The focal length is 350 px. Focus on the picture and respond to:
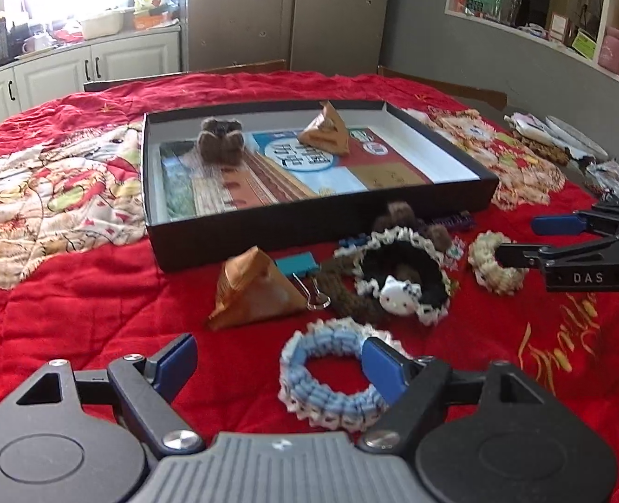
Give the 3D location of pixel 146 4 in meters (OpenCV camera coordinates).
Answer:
(-0.829, -1.325, 1.336)

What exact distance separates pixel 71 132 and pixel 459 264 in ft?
1.62

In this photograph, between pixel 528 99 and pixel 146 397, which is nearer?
pixel 146 397

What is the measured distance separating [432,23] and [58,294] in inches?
63.06

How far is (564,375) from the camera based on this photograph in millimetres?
181

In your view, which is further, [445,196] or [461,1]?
[461,1]

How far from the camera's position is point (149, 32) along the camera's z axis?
4.269ft

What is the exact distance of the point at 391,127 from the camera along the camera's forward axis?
17.26 inches

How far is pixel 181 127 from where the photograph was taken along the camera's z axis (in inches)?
13.81

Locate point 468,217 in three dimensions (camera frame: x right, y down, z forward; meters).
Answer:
(0.146, -0.031, 0.293)

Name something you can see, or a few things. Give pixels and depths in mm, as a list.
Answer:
- black box (315, 236): 249 mm
- blue scrunchie (336, 380): 172 mm

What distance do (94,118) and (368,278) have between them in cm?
46.0

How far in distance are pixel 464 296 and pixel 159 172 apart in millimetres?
279

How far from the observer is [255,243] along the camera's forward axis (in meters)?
0.23

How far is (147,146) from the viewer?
1.002ft

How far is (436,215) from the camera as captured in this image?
0.956 feet

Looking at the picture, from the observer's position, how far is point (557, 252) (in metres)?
0.19

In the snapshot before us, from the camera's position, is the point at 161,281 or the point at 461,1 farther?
the point at 461,1
